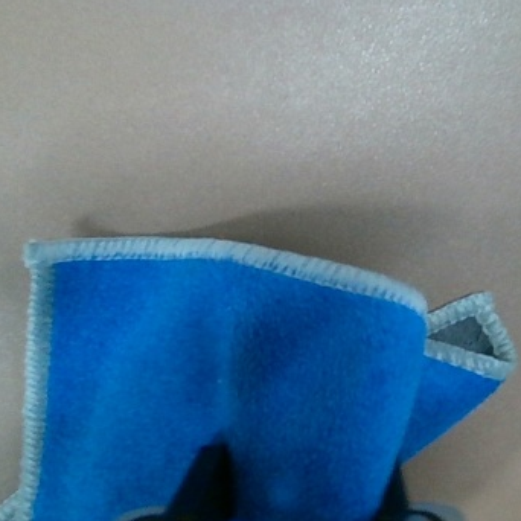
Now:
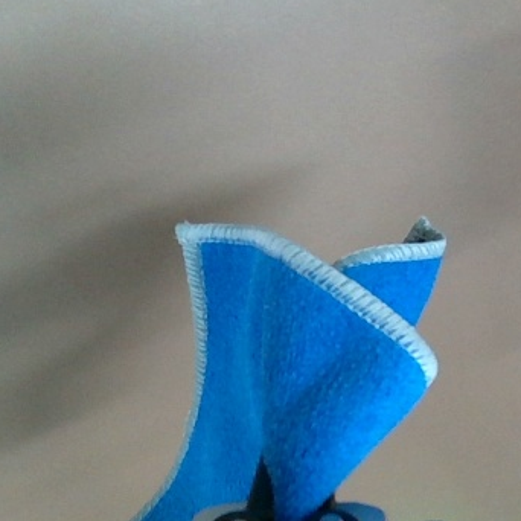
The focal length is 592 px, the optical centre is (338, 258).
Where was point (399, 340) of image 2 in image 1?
moved
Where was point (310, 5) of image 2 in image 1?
out of view
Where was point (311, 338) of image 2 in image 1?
moved
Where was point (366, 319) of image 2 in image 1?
moved
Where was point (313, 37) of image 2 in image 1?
out of view
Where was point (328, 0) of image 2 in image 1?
out of view
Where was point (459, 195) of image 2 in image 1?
out of view
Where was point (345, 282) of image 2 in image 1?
moved
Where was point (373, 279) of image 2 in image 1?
moved
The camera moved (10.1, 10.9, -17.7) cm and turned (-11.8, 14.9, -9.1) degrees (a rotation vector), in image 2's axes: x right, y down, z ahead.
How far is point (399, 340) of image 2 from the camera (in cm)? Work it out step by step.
In image 1: it moved, so can't triangulate
Depth by eye ~ 14.0 cm
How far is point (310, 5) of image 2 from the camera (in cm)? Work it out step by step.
In image 1: out of view, so can't triangulate
Depth by eye ~ 37.3 cm
